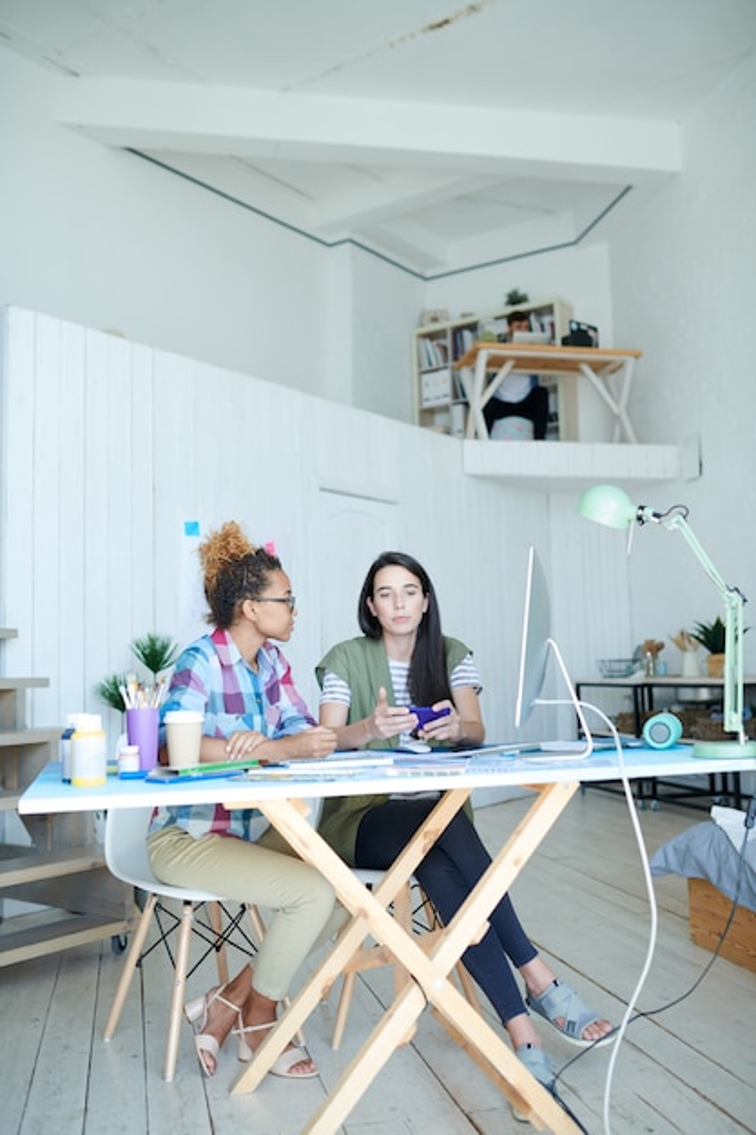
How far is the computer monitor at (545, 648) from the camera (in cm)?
178.9
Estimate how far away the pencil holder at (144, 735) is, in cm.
193.3
